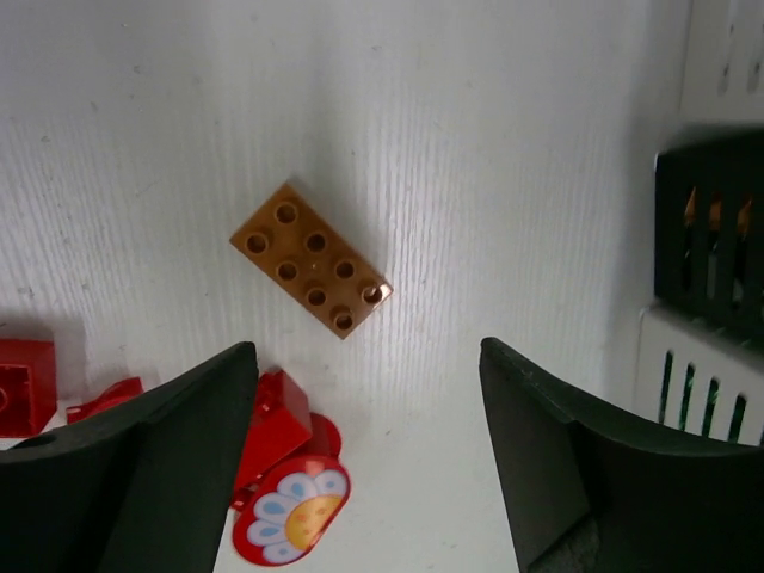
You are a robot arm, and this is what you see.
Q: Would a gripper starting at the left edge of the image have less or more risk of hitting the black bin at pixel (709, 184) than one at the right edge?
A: less
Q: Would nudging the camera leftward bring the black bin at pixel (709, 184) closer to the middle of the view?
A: no
